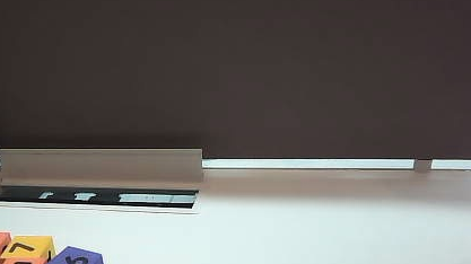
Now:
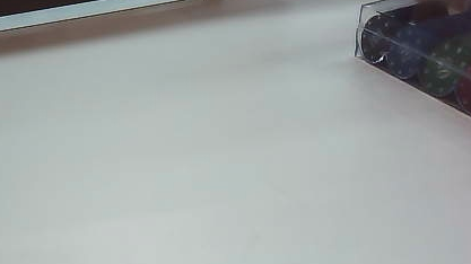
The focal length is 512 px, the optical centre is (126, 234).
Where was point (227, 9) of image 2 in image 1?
[432, 192]
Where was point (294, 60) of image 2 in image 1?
out of view
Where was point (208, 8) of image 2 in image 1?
[414, 186]
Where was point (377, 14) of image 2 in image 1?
out of view
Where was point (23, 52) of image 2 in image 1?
[239, 199]
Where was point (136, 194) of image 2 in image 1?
out of view
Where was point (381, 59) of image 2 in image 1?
out of view
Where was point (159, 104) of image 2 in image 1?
out of view
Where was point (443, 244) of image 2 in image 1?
out of view
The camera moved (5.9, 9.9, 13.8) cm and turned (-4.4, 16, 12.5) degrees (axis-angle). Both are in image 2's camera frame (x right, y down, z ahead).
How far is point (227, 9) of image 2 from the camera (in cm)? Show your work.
Same point in image 1: (432, 192)
Lens distortion: small
Without the rotation = (432, 192) rotated by (4.4, -16, -12.5) degrees = (247, 114)
Parallax in y = 114 − 9 = 105 px
Pixels from centre = 114 − 234 = -120 px
Depth = (focal length × move down − pixels from centre × move ahead) / parallax = (512 × 9.9 − (-120) × 13.8) / 105 = (5068.8 − (-1656)) / 105 = 6724.8 / 105 = 64.0 cm
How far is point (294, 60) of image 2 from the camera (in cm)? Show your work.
Same point in image 1: out of view, so can't triangulate
Depth by eye ≈ 49.4 cm
